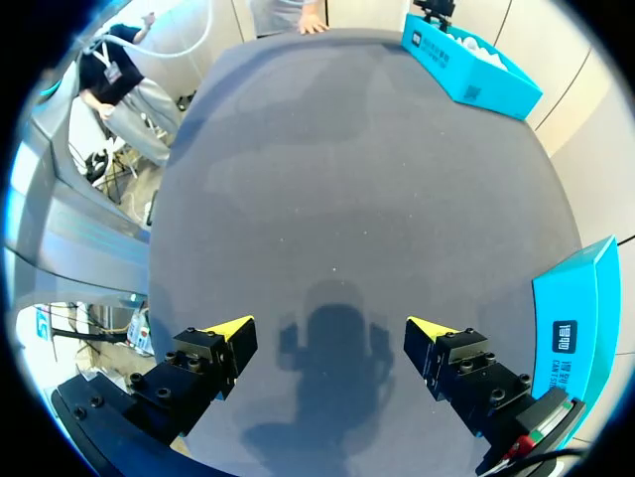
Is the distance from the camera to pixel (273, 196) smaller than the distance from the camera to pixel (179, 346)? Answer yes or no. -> no
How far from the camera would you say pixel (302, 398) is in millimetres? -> 204
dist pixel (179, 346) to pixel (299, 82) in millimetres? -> 490
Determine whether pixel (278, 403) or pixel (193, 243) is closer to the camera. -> pixel (278, 403)
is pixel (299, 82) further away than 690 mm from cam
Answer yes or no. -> no
